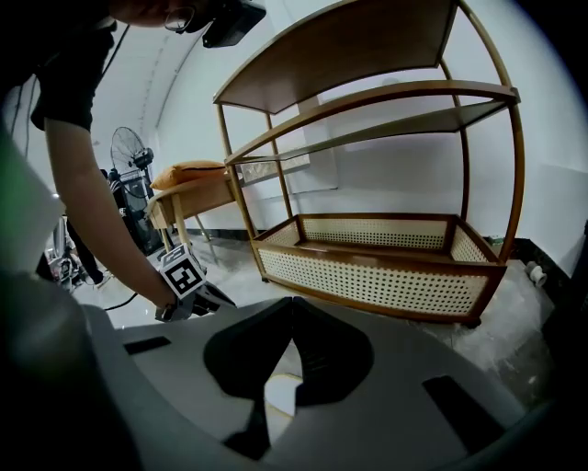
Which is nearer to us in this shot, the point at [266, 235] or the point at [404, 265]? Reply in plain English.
In this photo, of the point at [266, 235] and the point at [404, 265], the one closer to the camera is the point at [404, 265].
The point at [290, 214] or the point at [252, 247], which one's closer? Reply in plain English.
For the point at [252, 247] versus the point at [290, 214], closer to the camera is the point at [252, 247].
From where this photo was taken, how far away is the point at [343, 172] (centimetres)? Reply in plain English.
The image puts the point at [343, 172] at a depth of 50.2 cm.
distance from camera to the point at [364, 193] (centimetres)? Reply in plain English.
The point at [364, 193] is at a depth of 49.0 cm.
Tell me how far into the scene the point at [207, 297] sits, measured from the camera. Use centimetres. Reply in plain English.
The point at [207, 297] has a depth from the camera of 24.6 cm.
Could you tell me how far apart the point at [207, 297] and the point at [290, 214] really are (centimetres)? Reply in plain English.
The Euclidean distance from the point at [207, 297] to the point at [290, 214] measures 49.1 cm.
